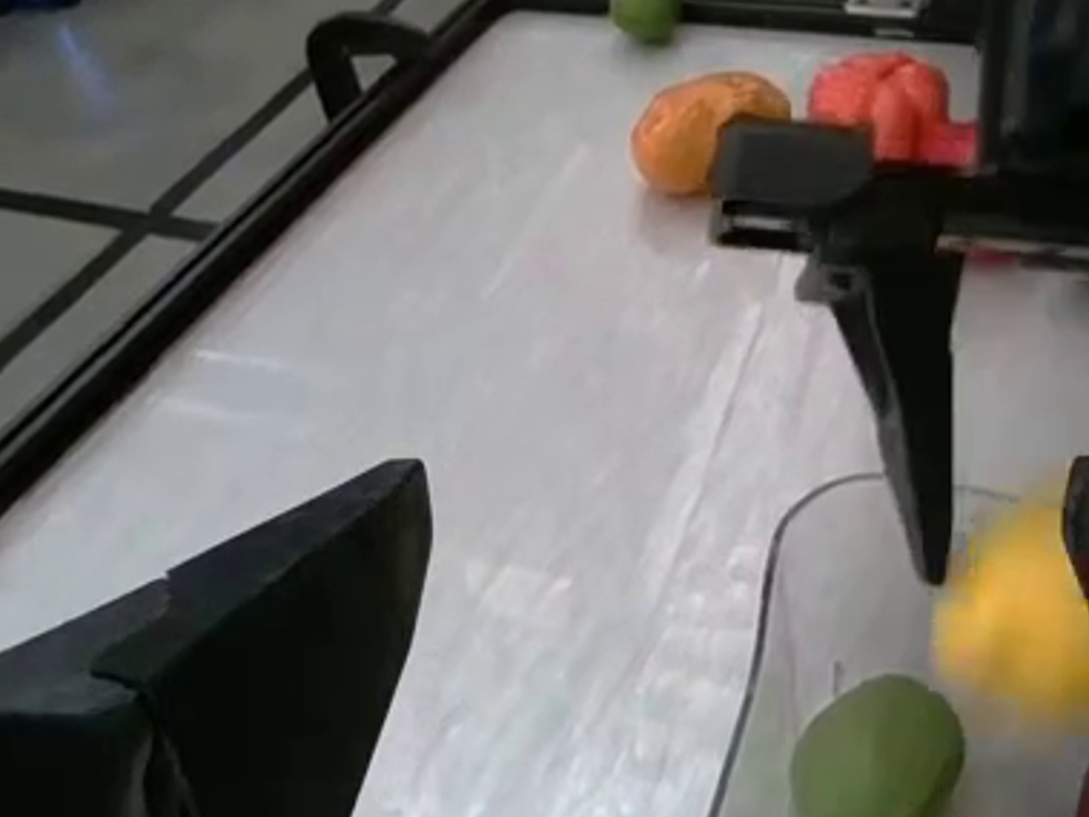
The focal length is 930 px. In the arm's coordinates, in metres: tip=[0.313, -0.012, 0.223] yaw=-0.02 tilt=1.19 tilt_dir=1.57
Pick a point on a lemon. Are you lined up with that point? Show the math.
Lemon: at (1024, 617)
Spot straight below the gripper: below the image
Gap right in the image ~ 0.061 m
Gap up in the image ~ 0.037 m
Image right, in the arm's axes = (cos(yaw), sin(yaw)) = (cos(-0.02), sin(-0.02)) = (1.000, -0.020)
Image up, in the arm's axes = (-sin(yaw), cos(yaw)) = (0.020, 1.000)
Move = gap right * image right + gap up * image up = 0.061 * (1.000, -0.020) + 0.037 * (0.020, 1.000) = (0.062, 0.036) m
Target = tip + move = (0.313, -0.012) + (0.062, 0.036) = (0.375, 0.024) m
Length of the move = sqrt(0.062**2 + 0.036**2) = 0.072 m
Lined up (within 0.02 m)? 0.072 >= 0.02, so no
